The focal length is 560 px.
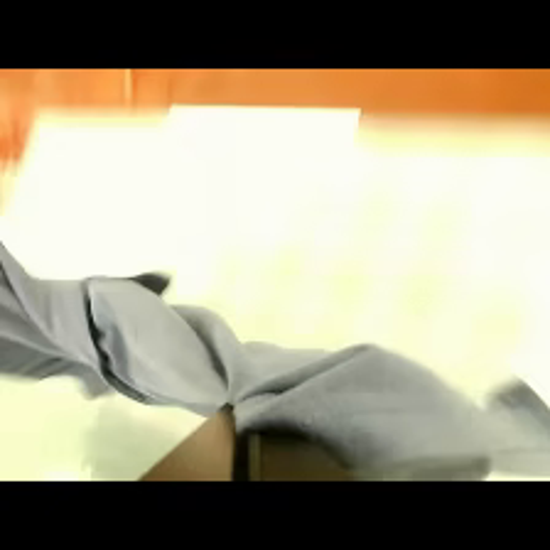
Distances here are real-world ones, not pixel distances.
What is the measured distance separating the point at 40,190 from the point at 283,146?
13.23 inches

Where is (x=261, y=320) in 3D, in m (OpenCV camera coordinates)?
(0.025, 0.016, 0.617)

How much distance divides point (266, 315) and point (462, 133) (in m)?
0.268

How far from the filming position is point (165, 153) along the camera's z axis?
0.747 m

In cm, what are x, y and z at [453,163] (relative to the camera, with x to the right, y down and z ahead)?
(20.8, -13.8, 54.7)

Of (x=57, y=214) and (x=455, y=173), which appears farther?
(x=57, y=214)

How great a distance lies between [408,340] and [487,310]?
0.241 ft

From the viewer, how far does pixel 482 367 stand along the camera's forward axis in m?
0.498

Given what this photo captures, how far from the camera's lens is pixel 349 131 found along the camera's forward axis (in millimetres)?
612

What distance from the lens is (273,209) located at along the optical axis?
640 millimetres

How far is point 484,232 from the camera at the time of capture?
0.520 meters

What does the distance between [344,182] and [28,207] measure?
0.424 meters

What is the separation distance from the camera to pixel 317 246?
23.72 inches

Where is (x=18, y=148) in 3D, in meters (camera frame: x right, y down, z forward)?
(-0.288, -0.205, 0.737)

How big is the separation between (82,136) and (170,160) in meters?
0.133

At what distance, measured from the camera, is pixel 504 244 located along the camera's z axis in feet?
1.672

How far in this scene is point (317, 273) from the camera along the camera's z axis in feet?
1.954

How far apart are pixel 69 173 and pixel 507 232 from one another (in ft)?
1.784

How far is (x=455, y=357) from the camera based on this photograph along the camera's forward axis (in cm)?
51.1
